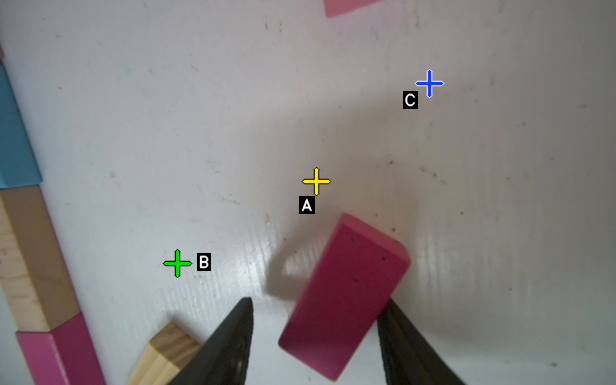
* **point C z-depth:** 8.6 centimetres
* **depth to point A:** 9.9 centimetres
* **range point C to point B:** 14.5 centimetres
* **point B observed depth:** 11.7 centimetres
